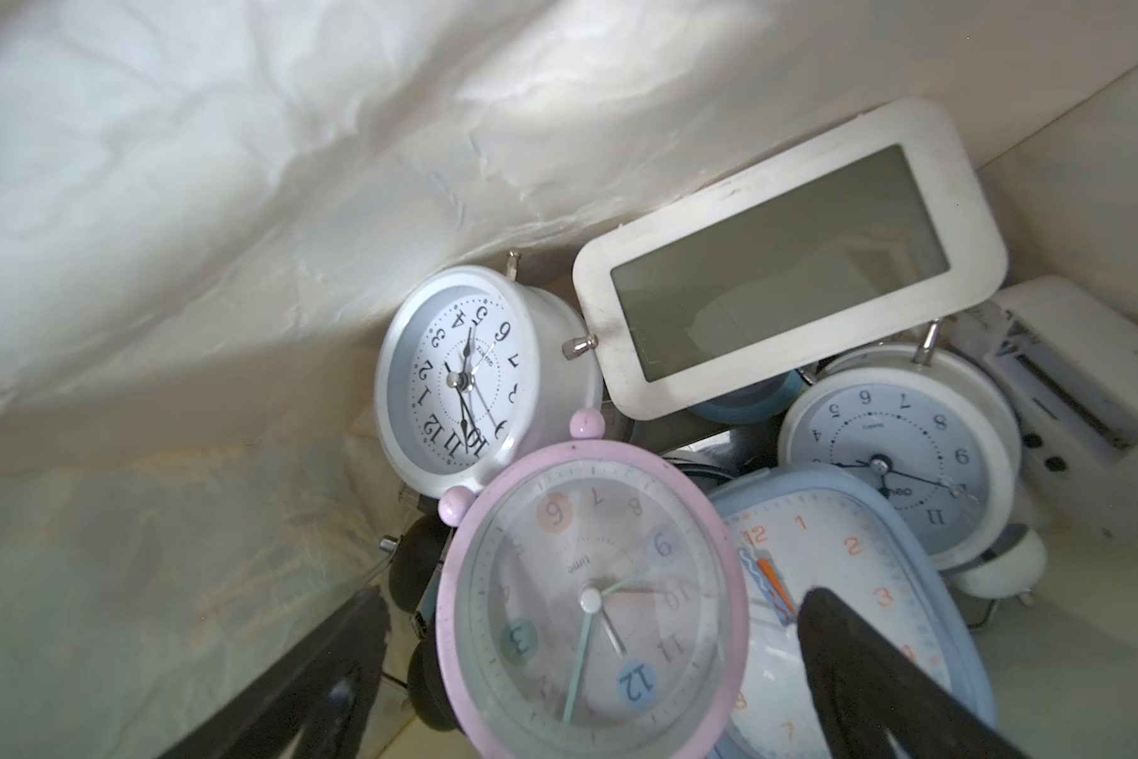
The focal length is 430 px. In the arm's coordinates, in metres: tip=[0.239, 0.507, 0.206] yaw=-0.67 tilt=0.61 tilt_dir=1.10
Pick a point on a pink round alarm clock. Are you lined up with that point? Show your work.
Pink round alarm clock: at (594, 604)
Where the gripper would land if lowered straight down: (611, 569)
Offset right in the picture ≈ -0.005 m
Offset up in the picture ≈ -0.010 m
Picture right, in the arm's axes = (cos(yaw), sin(yaw)) = (cos(-0.67), sin(-0.67)) = (0.784, -0.621)
Picture up, in the arm's axes = (-sin(yaw), cos(yaw)) = (0.621, 0.784)
Move = offset right × picture right + offset up × picture up = -0.005 × (0.784, -0.621) + (-0.010) × (0.621, 0.784) = (-0.010, -0.005) m
New position = tip + move = (0.239, 0.507) + (-0.010, -0.005) = (0.229, 0.502) m
Length of the move = √((-0.010)² + (-0.005)²) = 0.011 m
Lined up (within 0.02 m)? 0.011 < 0.02, so yes
